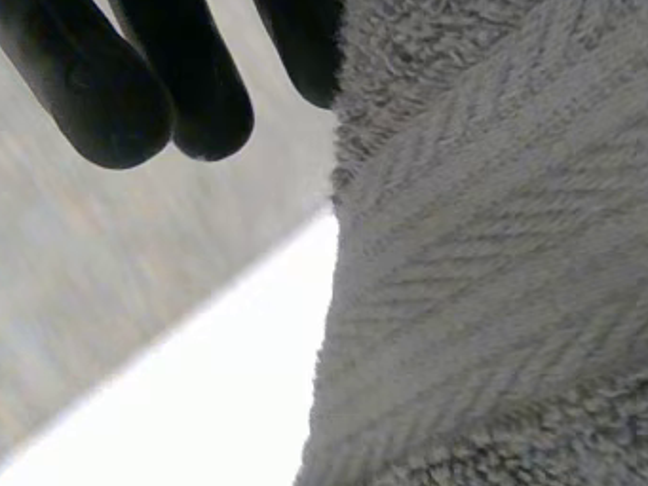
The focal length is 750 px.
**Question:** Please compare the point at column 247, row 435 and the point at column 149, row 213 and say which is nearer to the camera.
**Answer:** Looks like the point at column 247, row 435.

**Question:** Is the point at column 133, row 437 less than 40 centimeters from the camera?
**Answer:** nope

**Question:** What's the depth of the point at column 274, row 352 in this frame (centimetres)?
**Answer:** Estimated at 63.0 centimeters.

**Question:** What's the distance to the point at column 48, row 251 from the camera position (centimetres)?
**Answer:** Roughly 66.5 centimeters from the viewpoint.

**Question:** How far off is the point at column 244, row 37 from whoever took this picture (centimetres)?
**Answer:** The point at column 244, row 37 sits about 66.2 centimeters away.

